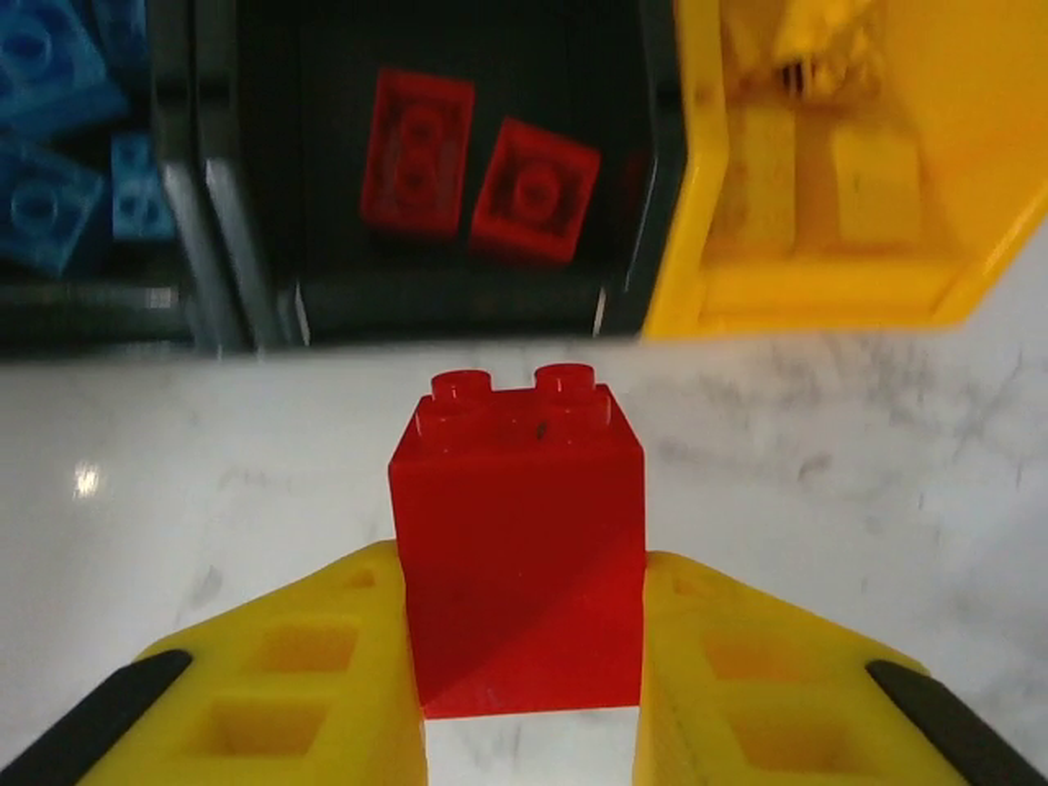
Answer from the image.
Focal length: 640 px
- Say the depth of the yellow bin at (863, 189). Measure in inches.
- It's roughly 8.7 inches from the lens.
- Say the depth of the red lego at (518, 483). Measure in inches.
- It's roughly 3.0 inches from the lens.
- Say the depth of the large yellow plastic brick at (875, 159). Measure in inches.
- It's roughly 8.8 inches from the lens.
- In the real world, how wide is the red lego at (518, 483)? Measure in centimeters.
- Close to 3.0 centimeters.
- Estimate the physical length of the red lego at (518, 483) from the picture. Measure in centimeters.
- Estimated 4.3 centimeters.
